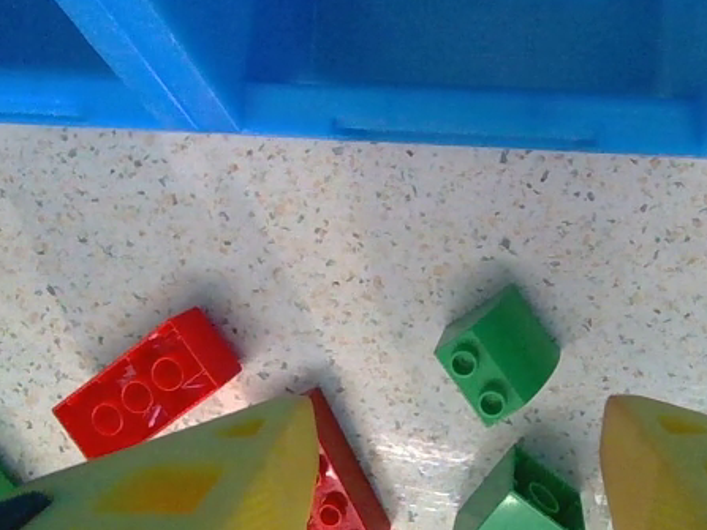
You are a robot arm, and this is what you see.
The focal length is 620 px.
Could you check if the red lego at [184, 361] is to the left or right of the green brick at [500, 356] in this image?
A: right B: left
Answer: B
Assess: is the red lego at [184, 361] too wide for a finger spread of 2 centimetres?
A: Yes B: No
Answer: A
